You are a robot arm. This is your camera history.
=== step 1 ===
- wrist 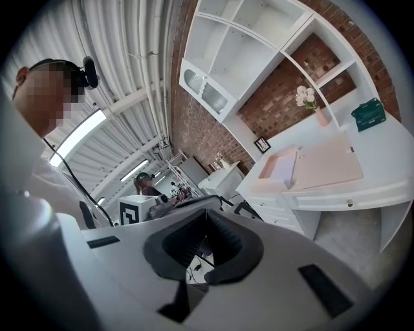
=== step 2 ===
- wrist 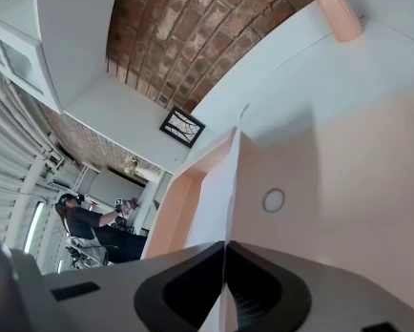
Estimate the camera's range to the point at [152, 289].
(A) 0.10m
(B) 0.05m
(B) 0.05m
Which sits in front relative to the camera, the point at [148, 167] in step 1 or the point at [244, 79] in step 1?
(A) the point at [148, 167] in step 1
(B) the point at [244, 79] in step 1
(B) the point at [244, 79] in step 1
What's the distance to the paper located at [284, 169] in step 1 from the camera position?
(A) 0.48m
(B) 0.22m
(A) 0.48m
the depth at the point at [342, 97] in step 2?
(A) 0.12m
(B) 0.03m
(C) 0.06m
(A) 0.12m
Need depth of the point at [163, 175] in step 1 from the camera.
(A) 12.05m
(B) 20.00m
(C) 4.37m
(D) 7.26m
(C) 4.37m
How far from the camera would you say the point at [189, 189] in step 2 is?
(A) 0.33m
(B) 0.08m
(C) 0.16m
(A) 0.33m
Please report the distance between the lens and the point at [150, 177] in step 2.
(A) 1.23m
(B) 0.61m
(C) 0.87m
(A) 1.23m
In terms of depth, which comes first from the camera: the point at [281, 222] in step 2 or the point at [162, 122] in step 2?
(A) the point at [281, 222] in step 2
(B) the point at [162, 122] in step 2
(A) the point at [281, 222] in step 2
